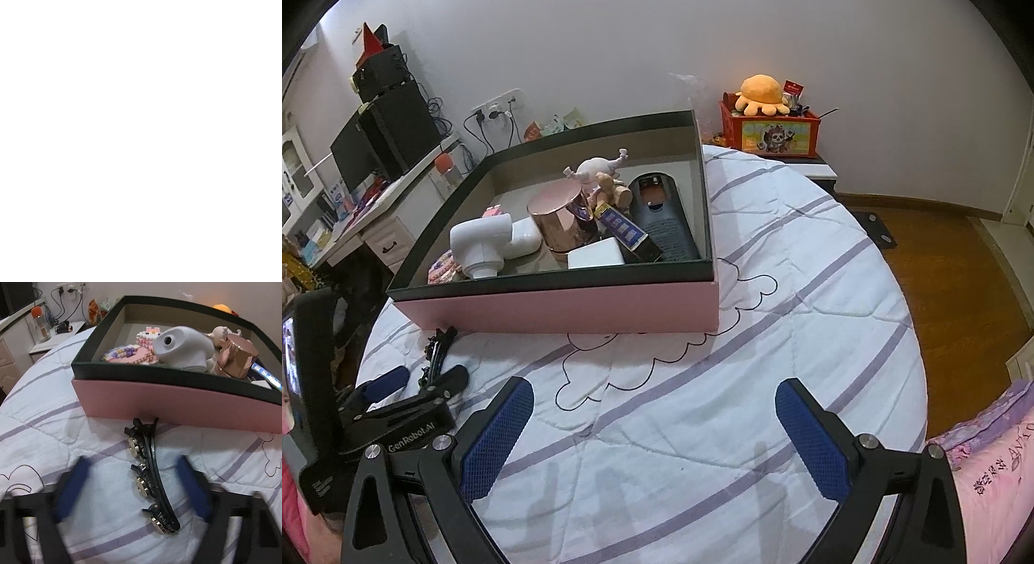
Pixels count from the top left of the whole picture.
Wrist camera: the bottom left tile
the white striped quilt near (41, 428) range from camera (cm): 12
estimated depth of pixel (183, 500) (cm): 10
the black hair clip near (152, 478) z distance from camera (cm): 10
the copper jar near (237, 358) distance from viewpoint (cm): 14
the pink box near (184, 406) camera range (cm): 11
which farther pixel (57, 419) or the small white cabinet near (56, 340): small white cabinet near (56, 340)
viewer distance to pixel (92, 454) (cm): 12
